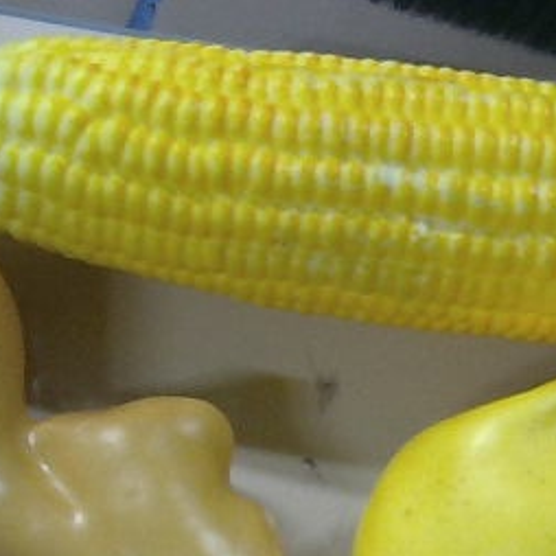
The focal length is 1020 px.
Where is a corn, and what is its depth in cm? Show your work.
Pixel: (307, 182)
Endpoints: (303, 308), (334, 54)
Span in the image = √((334 - 303)² + (308 - 54)²) = 256 px
Actual span ≈ 4.6 cm
Depth = focal length × actual span / span in the image = 1020 × 4.6 / 256 = 18.3 cm
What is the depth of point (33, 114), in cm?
16.9
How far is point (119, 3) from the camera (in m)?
0.434
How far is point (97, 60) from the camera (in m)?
0.173
